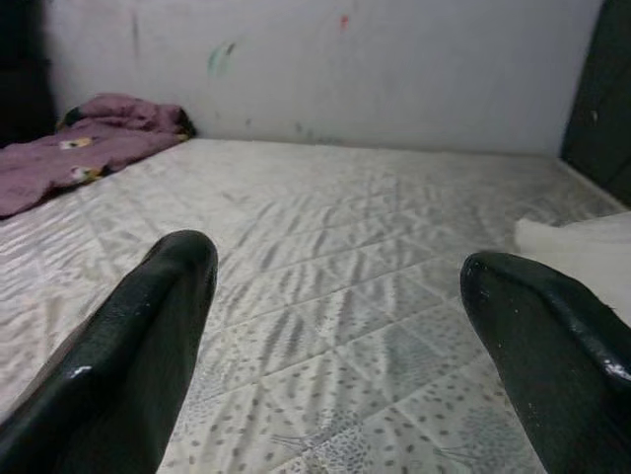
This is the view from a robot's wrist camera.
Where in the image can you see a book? can't see any book
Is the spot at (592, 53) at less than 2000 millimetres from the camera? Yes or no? yes
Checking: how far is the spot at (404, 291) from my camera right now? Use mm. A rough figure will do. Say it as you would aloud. five hundred eighty-eight millimetres
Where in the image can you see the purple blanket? (88, 149)
